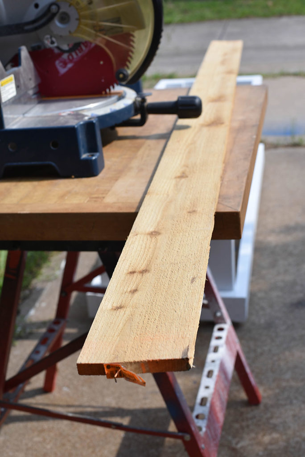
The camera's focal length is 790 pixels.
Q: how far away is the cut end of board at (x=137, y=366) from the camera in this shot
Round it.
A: 113 cm
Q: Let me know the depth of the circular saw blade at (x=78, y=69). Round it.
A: 188 cm
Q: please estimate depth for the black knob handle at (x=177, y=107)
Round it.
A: 183 cm
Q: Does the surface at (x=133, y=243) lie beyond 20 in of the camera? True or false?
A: true
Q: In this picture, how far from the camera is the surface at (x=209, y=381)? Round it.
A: 218 cm
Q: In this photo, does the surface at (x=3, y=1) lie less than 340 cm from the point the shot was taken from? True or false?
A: true
